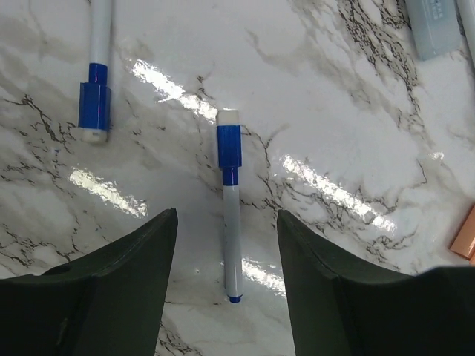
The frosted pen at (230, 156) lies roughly 1.3 inches from the fingertips.
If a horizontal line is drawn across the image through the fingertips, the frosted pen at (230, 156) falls above it.
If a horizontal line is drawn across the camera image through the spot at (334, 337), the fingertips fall above it.
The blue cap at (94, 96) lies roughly 3.5 inches from the fingertips.
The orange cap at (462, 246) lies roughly 6.3 inches from the fingertips.
